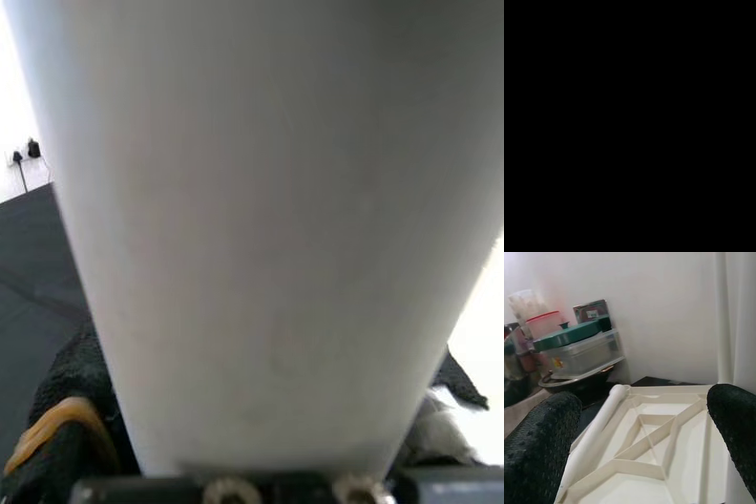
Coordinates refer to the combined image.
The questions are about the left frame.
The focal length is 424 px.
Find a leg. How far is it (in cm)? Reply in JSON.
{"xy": [271, 232], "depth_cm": 4.6}
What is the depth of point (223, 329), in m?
0.053
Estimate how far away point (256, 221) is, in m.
0.045
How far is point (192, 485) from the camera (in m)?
0.059
